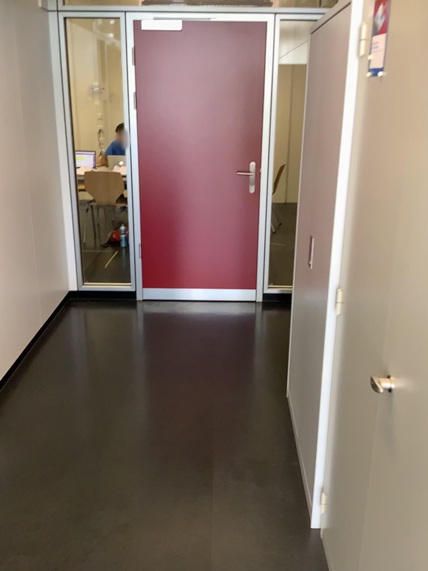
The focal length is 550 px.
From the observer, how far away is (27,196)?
3410mm

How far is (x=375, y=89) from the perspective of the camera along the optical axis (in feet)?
4.69

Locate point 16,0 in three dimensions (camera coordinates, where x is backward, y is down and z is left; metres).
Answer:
(-3.10, -1.62, 1.12)

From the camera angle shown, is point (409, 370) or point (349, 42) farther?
point (349, 42)

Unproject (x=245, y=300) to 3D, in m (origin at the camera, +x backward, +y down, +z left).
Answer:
(-4.45, 0.12, -0.26)

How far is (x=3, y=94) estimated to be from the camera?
2.95 m

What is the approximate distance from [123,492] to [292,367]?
3.05 feet

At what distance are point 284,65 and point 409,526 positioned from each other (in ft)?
11.6

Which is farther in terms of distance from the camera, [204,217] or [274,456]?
[204,217]

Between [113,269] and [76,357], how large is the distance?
4.51ft

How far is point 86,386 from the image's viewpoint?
10.3 feet

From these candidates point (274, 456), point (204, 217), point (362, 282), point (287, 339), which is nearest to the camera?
point (362, 282)

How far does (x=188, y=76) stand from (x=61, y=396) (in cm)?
240

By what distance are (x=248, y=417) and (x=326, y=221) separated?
1.15m

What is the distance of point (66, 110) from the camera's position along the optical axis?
4041 mm

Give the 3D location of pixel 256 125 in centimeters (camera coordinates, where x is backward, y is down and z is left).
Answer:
(-407, -118, -31)

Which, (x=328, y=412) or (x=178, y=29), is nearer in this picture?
(x=328, y=412)

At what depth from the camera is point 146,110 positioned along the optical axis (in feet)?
13.2

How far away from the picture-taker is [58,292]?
13.8 feet

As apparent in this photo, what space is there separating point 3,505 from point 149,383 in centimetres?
111

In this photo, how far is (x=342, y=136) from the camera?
1.70m

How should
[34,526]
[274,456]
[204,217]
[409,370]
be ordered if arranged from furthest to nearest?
1. [204,217]
2. [274,456]
3. [34,526]
4. [409,370]

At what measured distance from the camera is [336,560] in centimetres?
180
